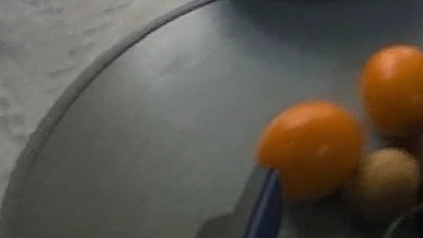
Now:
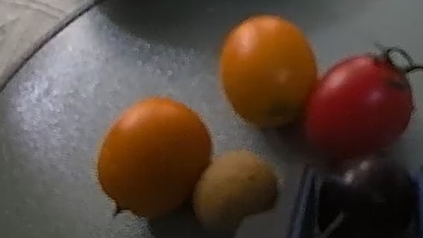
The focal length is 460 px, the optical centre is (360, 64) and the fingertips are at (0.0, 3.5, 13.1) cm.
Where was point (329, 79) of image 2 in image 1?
out of view
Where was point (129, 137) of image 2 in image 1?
[295, 129]
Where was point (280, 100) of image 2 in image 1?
[412, 119]
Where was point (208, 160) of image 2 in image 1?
[359, 162]
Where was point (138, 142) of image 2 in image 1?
[303, 136]
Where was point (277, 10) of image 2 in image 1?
[411, 43]
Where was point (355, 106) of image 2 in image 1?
out of view
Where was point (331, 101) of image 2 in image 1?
out of view
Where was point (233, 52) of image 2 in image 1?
[376, 71]
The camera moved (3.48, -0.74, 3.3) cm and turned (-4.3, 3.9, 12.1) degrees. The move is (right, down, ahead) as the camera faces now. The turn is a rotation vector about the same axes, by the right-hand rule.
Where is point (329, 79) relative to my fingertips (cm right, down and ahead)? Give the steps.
Match in image 1: out of view, so can't triangulate
Estimated depth ~ 13.3 cm
Right of the camera = (x - centre x) * depth / focal length = (329 - 360) * 13.3 / 460 = -0.9 cm
Down from the camera = (y - centre y) * depth / focal length = (79 - 64) * 13.3 / 460 = 0.4 cm
From the fingertips = (right, down, depth) - fingertips = (-0.9, 0.4, 13.3) - (0.0, 3.5, 13.1) = (-0.9, -3.1, 0.2) cm
Between the fingers? no
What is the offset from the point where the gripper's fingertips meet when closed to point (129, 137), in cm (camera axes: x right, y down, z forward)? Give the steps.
Match in image 1: (295, 129)
Lens distortion: too large to triangulate
Estimated depth ~ 11.4 cm
Right of the camera ~ -6.3 cm
Down from the camera ~ 2.0 cm
From the fingertips = (right, down, depth) - fingertips = (-6.3, 2.0, 11.4) - (0.0, 3.5, 13.1) = (-6.3, -1.5, -1.7) cm
Between the fingers? no
